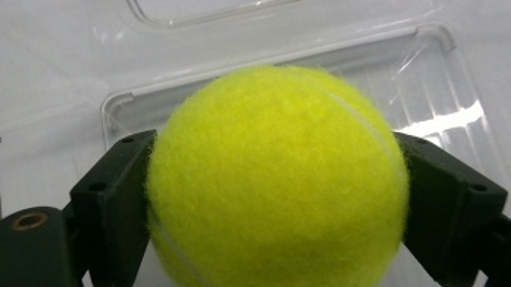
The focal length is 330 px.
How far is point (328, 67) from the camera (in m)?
0.138
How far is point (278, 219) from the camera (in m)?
0.075
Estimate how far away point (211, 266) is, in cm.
8.1
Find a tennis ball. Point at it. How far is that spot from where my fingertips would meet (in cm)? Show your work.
Where the fingertips would meet: at (263, 168), depth ≈ 10.8 cm
Tennis ball: at (276, 182), depth ≈ 7.4 cm
Forward = object depth − fingertip depth = 7.4 − 10.8 = -3.4 cm
Right of the fingertips ≈ 0.2 cm
Down from the fingertips ≈ 0.5 cm
Distance = √(forward² + right² + down²) = √((-3.4)² + 0.2² + 0.5²) = 3.4 cm
